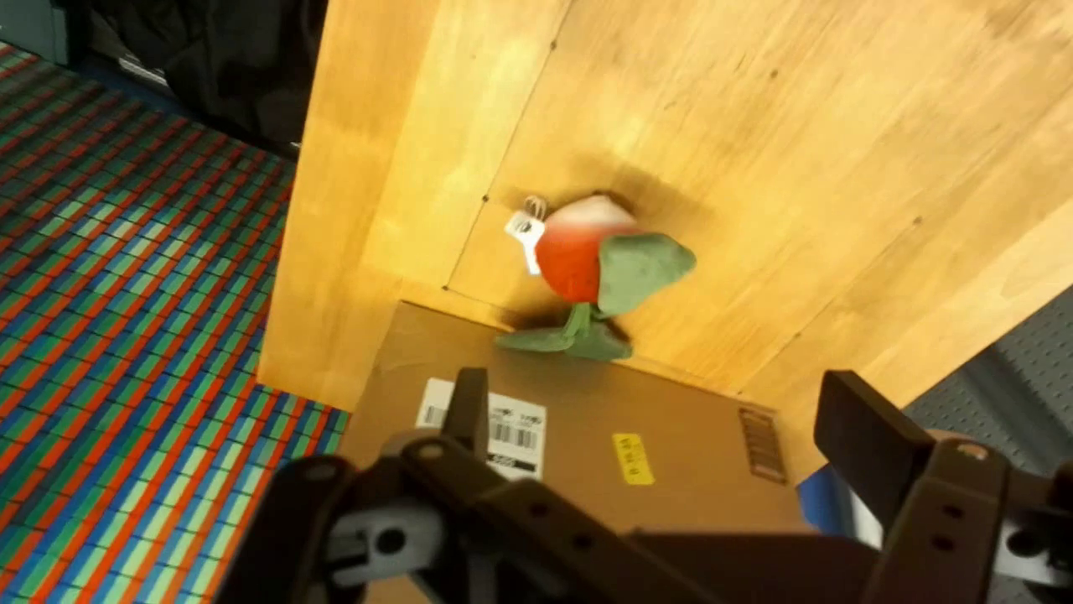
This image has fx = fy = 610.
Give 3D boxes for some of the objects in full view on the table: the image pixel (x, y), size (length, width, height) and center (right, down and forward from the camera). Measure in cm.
1. red plush radish toy: [591, 252], [16.6, 13.1, 7.2], [3.5, -0.7, 49.9] cm

